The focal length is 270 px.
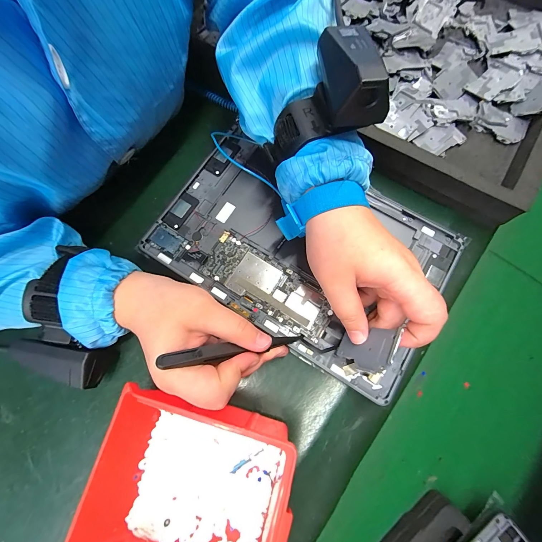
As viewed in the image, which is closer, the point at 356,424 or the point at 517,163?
the point at 356,424

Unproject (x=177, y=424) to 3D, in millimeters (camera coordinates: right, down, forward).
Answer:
(-77, 126, 224)

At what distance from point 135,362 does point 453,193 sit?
333 mm

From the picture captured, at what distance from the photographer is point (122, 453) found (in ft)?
0.685

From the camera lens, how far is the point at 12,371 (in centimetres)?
24.6

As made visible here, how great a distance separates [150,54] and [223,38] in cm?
6.7

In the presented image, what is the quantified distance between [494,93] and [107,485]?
1.614 ft

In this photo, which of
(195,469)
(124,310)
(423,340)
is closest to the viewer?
(423,340)

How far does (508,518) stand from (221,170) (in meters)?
0.369

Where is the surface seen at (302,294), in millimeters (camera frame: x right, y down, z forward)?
(28, 21, 245)

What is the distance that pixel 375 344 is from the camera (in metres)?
0.192

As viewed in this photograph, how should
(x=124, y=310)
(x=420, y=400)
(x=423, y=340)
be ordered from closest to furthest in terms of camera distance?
1. (x=423, y=340)
2. (x=124, y=310)
3. (x=420, y=400)

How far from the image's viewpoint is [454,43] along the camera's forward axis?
0.992 ft

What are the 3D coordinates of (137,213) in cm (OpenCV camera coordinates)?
(-13.8, -6.0, 28.4)

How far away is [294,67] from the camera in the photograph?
0.203 m

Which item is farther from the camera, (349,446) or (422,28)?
(422,28)

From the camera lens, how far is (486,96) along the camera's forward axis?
285 mm

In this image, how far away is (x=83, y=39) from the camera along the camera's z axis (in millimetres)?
163

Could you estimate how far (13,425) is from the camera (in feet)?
0.772

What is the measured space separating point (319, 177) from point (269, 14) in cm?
14.2

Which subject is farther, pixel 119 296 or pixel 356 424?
pixel 356 424

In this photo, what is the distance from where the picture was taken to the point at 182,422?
0.224 metres

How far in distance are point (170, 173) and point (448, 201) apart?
287mm
